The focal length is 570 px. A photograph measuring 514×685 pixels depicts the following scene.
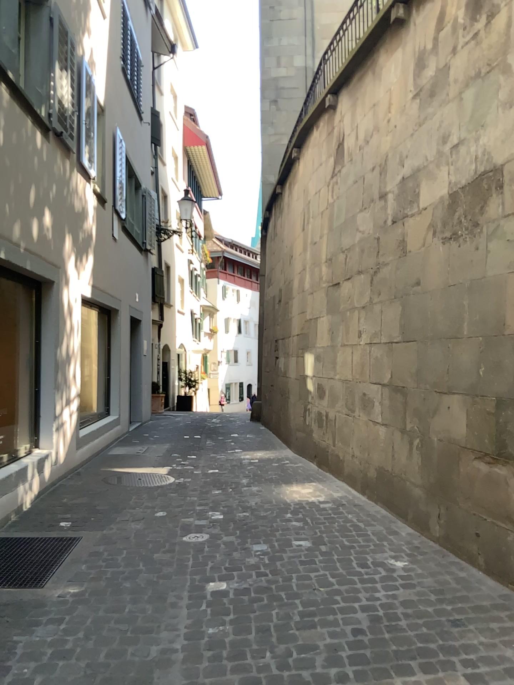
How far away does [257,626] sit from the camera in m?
2.71

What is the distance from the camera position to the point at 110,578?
3342 millimetres

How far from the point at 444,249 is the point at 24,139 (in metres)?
3.56

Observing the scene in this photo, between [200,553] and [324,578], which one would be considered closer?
[324,578]

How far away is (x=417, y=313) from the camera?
13.8ft

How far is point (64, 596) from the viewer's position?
3105mm

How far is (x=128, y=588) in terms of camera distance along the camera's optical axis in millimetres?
3189

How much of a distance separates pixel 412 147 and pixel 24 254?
10.7 ft

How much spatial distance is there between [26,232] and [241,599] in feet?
11.4

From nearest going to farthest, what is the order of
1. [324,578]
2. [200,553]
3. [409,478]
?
[324,578] → [200,553] → [409,478]

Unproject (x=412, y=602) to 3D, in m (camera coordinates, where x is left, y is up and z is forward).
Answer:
(-0.78, -1.33, 2.90)

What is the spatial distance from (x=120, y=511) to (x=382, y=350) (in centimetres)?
257

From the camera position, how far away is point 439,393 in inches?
152

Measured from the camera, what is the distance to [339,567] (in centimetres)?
339

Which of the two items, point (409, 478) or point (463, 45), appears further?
point (409, 478)

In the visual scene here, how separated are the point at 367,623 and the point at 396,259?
113 inches

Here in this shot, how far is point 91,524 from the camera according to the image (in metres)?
4.36

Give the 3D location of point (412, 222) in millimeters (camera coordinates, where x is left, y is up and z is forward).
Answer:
(-1182, 908, 4371)

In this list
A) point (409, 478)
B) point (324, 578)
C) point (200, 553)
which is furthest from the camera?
point (409, 478)

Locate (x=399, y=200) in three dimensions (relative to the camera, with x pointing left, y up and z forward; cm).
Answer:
(-115, 114, 465)

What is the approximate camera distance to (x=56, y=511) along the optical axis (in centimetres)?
470

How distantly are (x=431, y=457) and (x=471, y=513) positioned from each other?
0.59m
